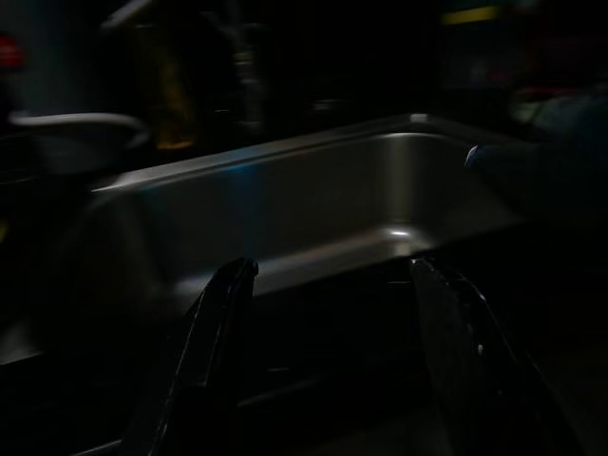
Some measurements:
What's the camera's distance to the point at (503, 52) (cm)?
Around 58.3 centimetres.

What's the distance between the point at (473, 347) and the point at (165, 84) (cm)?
Around 53.4 centimetres, point to point.

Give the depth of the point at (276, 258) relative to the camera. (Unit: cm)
The depth is 59.2 centimetres.

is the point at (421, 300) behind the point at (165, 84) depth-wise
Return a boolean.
false

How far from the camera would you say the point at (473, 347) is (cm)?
Looks like 7.0 centimetres.

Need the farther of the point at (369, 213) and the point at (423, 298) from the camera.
the point at (369, 213)

